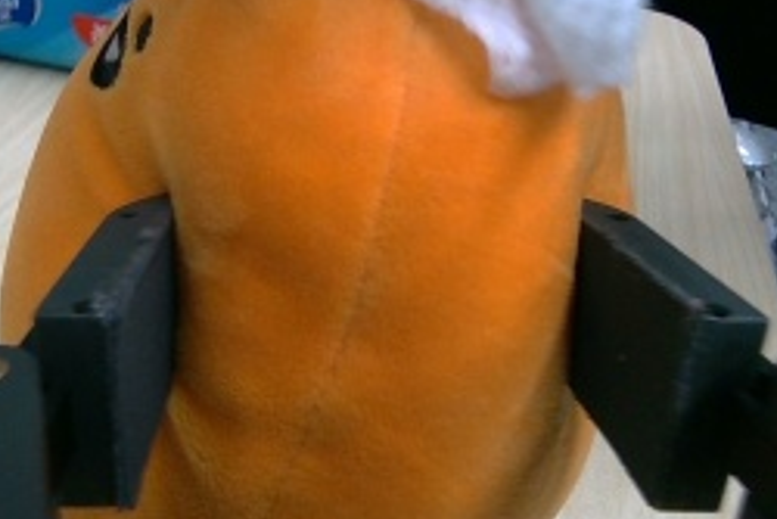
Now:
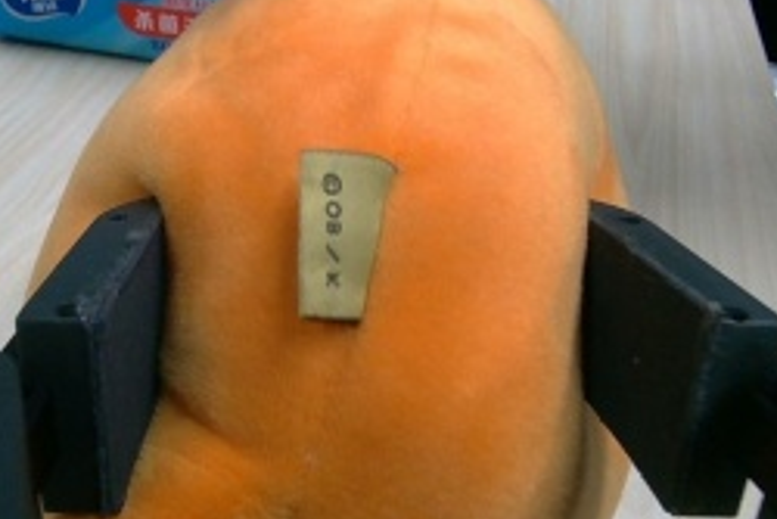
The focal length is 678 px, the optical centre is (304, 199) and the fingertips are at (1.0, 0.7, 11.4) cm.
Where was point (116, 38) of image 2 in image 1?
[71, 52]
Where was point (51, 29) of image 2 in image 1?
[3, 40]
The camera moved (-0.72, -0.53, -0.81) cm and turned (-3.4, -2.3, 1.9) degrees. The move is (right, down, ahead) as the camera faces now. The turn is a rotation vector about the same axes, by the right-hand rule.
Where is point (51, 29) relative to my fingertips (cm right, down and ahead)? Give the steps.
Match in image 1: (3, 40)
Lens distortion: small
Corrected for the turn = (3, 40) rotated by (3.4, 2.3, -1.9) degrees = (25, 10)
Disparity in x = 25 - 51 = -26 px
Pixels from centre = 25 - 304 = -279 px
Depth = (focal length × move right - pixels from centre × move ahead) / disparity = (678 × (-0.72) - (-279) × (-0.81)) / (-26) = (-488.16 - 225.99) / (-26) = -714.15 / (-26) = 27.5 cm
Right of the camera = (x - centre x) × depth / focal length = (51 - 304) × 27.5 / 678 = -10.3 cm
Down from the camera = (y - centre y) × depth / focal length = (29 - 199) × 27.5 / 678 = -6.9 cm
From the fingertips = (right, down, depth) - fingertips = (-10.3, -6.9, 27.5) - (1.0, 0.7, 11.4) = (-11.3, -7.6, 16.1) cm
Between the fingers? no
